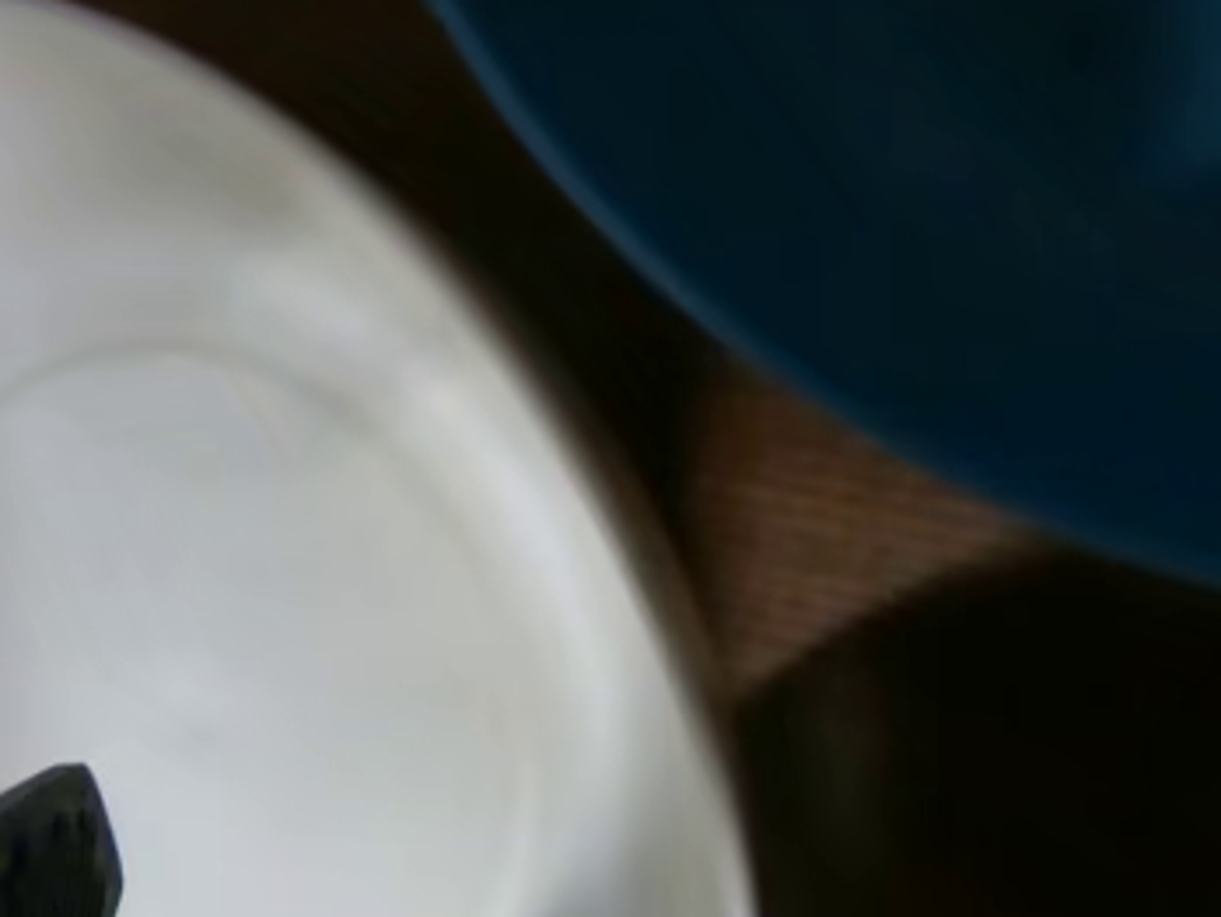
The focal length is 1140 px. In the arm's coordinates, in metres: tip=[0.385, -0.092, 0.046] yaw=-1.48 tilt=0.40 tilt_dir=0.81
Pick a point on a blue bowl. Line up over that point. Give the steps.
Blue bowl: at (1184, 124)
Spot straight below the gripper: (774, 625)
Gap right in the image ≈ 0.046 m
Gap up in the image ≈ 0.062 m
Image right, in the arm's axes = (cos(yaw), sin(yaw)) = (cos(-1.48), sin(-1.48)) = (0.091, -0.996)
Image up, in the arm's axes = (-sin(yaw), cos(yaw)) = (0.996, 0.091)
Move = gap right × image right + gap up × image up = 0.046 × (0.091, -0.996) + 0.062 × (0.996, 0.091) = (0.066, -0.040) m
New position = tip + move = (0.385, -0.092) + (0.066, -0.040) = (0.451, -0.132) m
Length of the move = √(0.066² + (-0.040)²) = 0.077 m
Lined up to begin with (within 0.02 m)? 0.077 ≥ 0.02, so no
